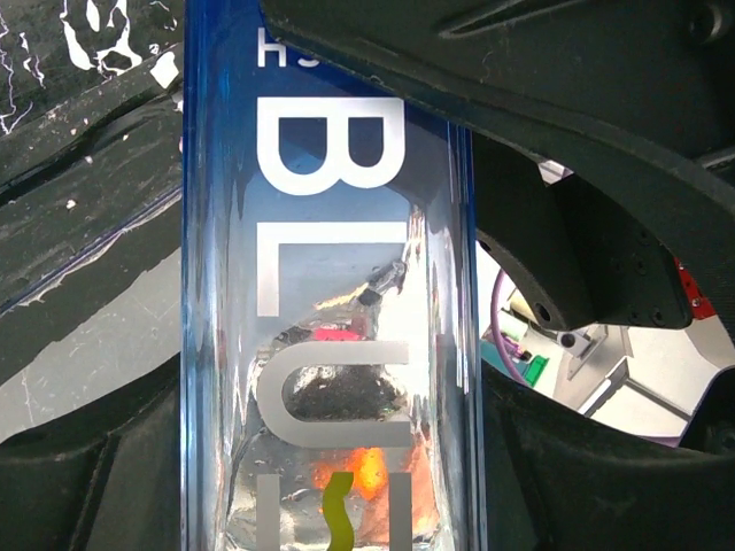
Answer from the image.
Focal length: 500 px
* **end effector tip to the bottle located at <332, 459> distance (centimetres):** 6
